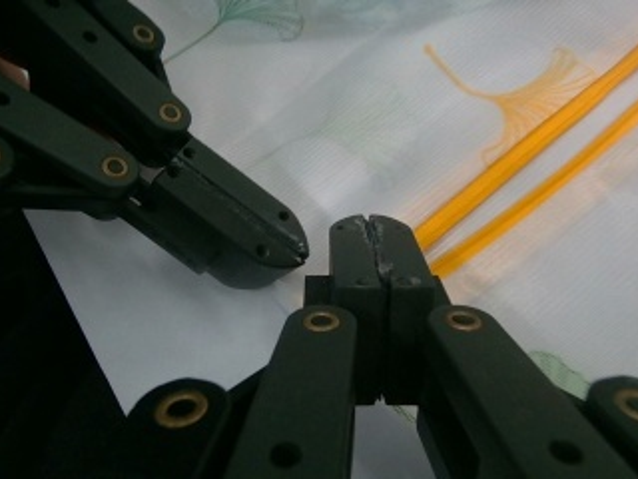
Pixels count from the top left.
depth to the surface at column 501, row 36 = 0.149 m
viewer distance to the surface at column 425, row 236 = 0.120 m
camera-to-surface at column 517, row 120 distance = 0.133 m
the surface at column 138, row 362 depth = 0.120 m
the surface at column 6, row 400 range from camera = 0.125 m
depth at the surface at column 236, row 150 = 0.149 m
